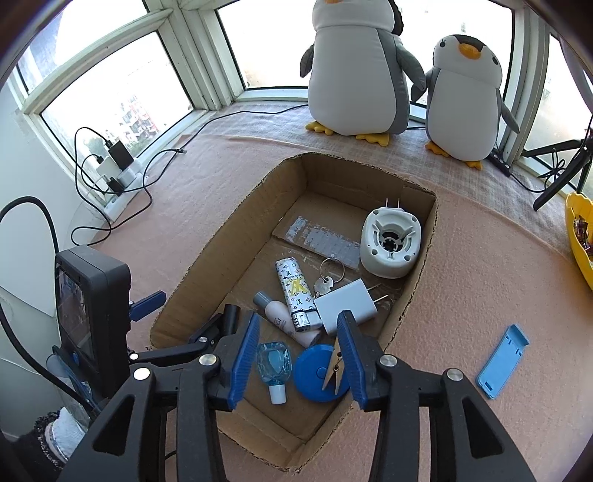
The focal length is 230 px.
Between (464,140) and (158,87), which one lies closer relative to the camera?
(464,140)

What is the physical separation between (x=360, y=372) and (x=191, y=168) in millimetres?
450

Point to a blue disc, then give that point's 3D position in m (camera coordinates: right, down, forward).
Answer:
(315, 375), at (0.015, 0.094, 0.168)

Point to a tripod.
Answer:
[563,182]

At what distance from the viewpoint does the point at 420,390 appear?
0.207 ft

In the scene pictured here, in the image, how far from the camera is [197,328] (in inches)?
8.65

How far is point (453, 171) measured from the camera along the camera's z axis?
273mm

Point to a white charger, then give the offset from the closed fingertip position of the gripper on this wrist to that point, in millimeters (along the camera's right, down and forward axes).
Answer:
(348, 304), offset (42, 2, 58)

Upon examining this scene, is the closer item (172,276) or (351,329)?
(351,329)

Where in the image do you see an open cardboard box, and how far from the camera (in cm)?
[208, 256], 20.5 cm

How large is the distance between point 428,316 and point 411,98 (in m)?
0.319

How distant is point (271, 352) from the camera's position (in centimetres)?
18.9

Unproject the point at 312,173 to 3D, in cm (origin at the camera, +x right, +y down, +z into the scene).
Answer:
(1.9, -10.2, 26.3)

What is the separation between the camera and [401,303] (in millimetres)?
168

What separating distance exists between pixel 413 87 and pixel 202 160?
15.91 inches

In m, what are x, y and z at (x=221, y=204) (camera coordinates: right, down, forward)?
(-0.113, -0.079, 0.319)

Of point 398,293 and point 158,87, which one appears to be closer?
point 398,293

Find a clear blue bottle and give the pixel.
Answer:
(274, 365)

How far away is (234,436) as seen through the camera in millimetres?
122

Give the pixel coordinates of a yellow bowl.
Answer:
(580,230)

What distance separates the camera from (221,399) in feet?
0.208

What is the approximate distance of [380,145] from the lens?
0.323 m

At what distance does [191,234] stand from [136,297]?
126mm
